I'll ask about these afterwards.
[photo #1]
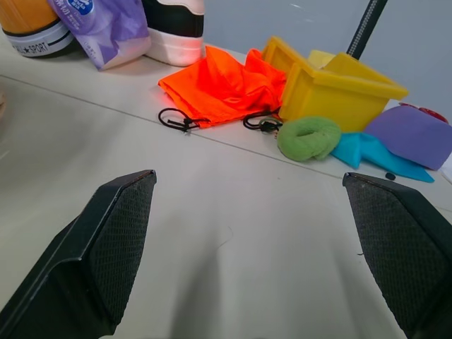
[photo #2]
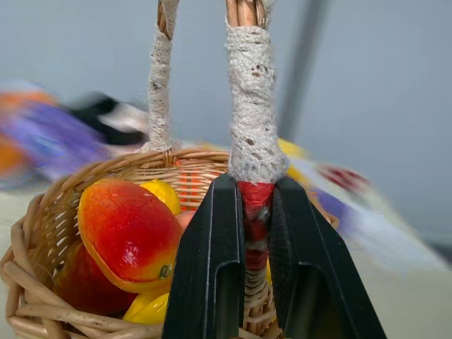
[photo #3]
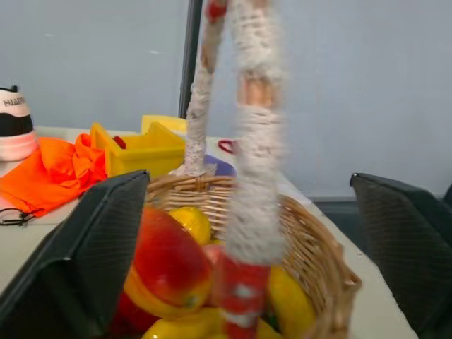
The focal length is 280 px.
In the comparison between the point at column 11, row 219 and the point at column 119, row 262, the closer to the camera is the point at column 119, row 262.
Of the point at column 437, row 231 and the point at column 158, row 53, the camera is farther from the point at column 158, row 53.
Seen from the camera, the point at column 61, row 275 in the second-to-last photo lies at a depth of 7.2 inches.
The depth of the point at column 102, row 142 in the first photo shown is 9.0 inches.
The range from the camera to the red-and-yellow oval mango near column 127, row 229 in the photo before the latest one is 5.7 inches.
